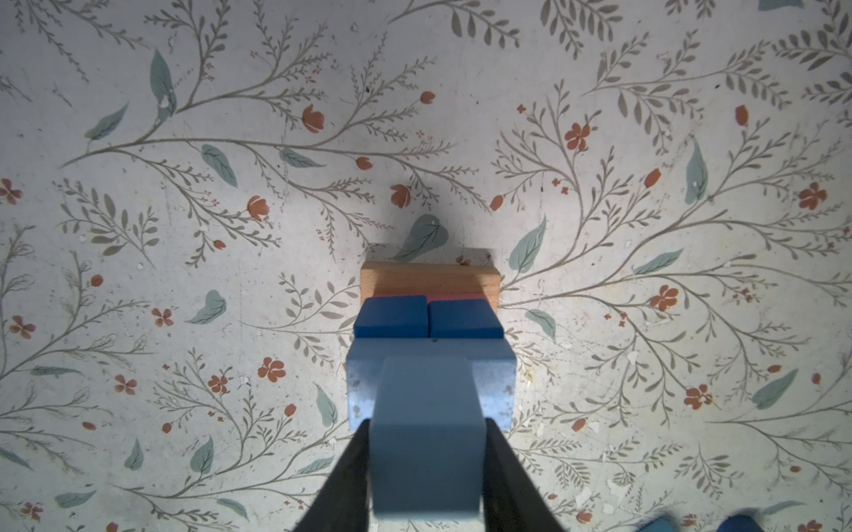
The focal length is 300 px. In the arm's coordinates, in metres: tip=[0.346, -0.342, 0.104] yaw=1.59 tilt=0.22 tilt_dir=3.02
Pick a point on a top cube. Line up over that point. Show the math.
Top cube: pixel (426, 460)
Going straight down, the gripper lands at: (424, 439)
Error right in the image ~ -0.001 m
Error up in the image ~ 0.008 m, after correcting for the viewing angle (in raw pixels, the point is below the landing spot)
Image right, in the arm's axes = (cos(yaw), sin(yaw)) = (cos(1.59), sin(1.59)) = (-0.019, 1.000)
Image up, in the arm's axes = (-sin(yaw), cos(yaw)) = (-1.000, -0.019)
Move = error right * image right + error up * image up = -0.001 * (-0.019, 1.000) + 0.008 * (-1.000, -0.019) = (-0.008, -0.001) m
Goal = tip + move = (0.346, -0.342) + (-0.008, -0.001) = (0.338, -0.343) m
Length of the move = sqrt((-0.008)**2 + (-0.001)**2) = 0.008 m
Lined up before moving (within 0.02 m)? 0.008 < 0.02, so yes
